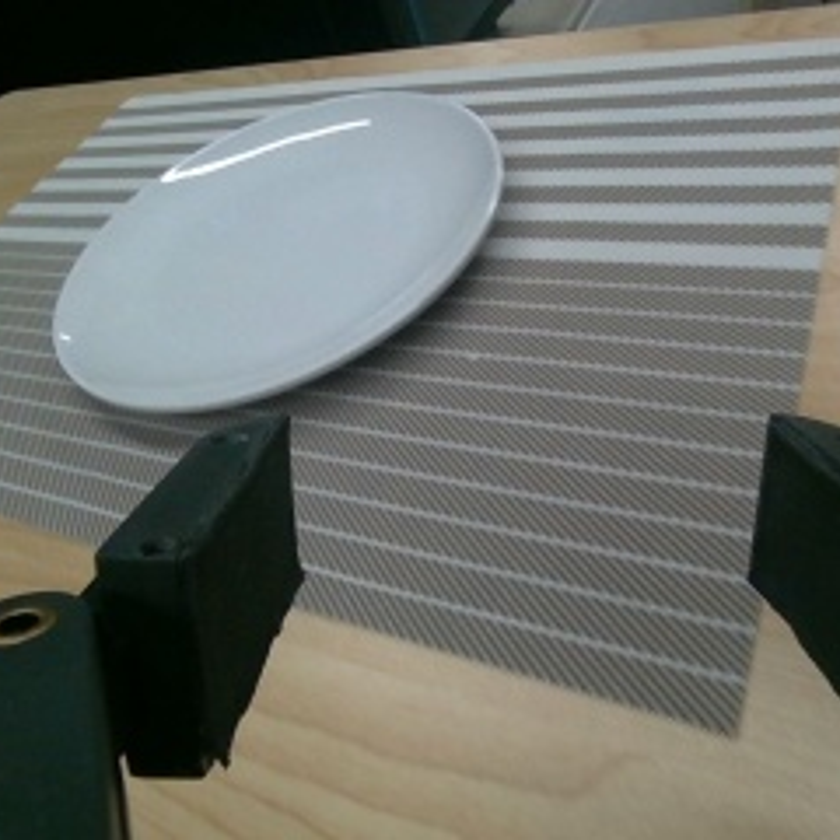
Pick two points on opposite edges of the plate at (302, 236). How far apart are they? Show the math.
Physical size: about 19.7 cm
Edge pixels: (60, 361), (496, 143)
Size in pixels = sqrt((496 - 60)^2 + (361 - 143)^2) = 487 px
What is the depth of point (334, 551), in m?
0.229
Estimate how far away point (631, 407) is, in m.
0.231
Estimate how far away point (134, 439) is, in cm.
28.7
